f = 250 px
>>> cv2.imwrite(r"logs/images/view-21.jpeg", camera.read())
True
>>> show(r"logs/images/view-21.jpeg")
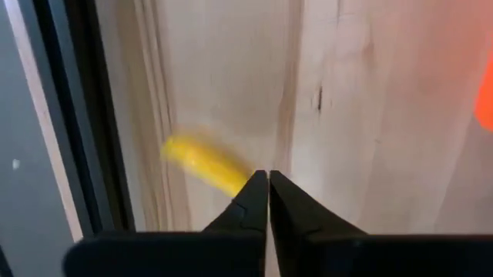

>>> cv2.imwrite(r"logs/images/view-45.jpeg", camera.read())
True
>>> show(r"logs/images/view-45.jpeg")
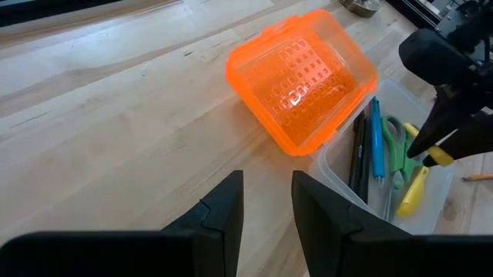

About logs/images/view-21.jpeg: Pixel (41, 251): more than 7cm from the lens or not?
Yes
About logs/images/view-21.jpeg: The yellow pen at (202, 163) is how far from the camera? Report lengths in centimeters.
Looks like 14cm.
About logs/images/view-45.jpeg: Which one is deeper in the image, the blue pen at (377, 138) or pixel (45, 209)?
Looks like the blue pen at (377, 138).
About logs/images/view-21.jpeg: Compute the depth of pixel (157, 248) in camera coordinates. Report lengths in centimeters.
I'd estimate 3cm.
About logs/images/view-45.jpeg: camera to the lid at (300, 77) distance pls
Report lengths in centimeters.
I'd estimate 34cm.
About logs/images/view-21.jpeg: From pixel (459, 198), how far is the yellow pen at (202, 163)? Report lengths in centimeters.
About 15cm.
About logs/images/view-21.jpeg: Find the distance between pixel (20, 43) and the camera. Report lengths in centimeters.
I'd say 12cm.
